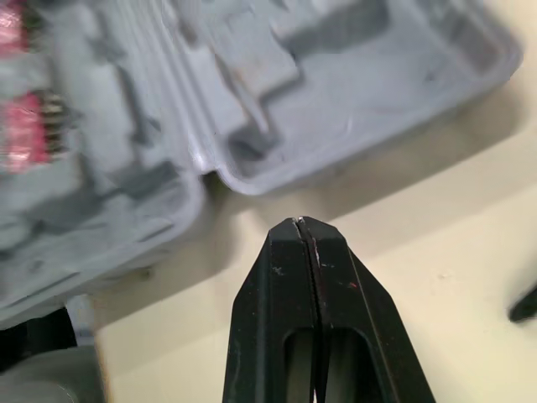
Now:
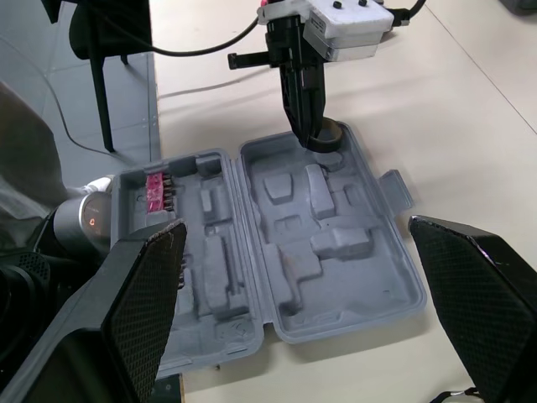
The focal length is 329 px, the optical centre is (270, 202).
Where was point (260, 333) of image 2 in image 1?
[197, 192]
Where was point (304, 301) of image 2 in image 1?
[278, 131]
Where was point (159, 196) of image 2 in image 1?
[15, 34]
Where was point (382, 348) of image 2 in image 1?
[439, 175]
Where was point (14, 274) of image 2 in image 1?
out of view
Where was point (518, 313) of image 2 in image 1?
on the gripper
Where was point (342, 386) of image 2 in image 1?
[375, 258]
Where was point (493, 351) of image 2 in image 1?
on the gripper
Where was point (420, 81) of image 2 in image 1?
out of view
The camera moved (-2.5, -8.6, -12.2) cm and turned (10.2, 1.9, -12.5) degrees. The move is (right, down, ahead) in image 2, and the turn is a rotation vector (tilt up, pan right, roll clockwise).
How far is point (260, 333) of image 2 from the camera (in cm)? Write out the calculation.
In image 1: (197, 192)
Lens distortion: small
With the camera's turn undone = (197, 192) rotated by (-10.2, -1.9, 12.5) degrees = (183, 234)
Parallax in y = 234 − 333 = -99 px
Pixels from centre = 234 − 202 = 32 px
Depth = (focal length × move down − pixels from centre × move ahead) ÷ parallax = (329 × (-8.6) − 32 × (-12.2)) ÷ (-99) = (-2829.4 − (-390.4)) ÷ (-99) = -2439 ÷ (-99) = 24.6 cm
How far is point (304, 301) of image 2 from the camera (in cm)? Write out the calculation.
In image 1: (278, 131)
Lens distortion: small
With the camera's turn undone = (278, 131) rotated by (-10.2, -1.9, 12.5) degrees = (276, 192)
Parallax in y = 192 − 301 = -109 px
Pixels from centre = 192 − 202 = -10 px
Depth = (focal length × move down − pixels from centre × move ahead) ÷ parallax = (329 × (-8.6) − (-10) × (-12.2)) ÷ (-109) = (-2829.4 − 122) ÷ (-109) = -2951.4 ÷ (-109) = 27.1 cm
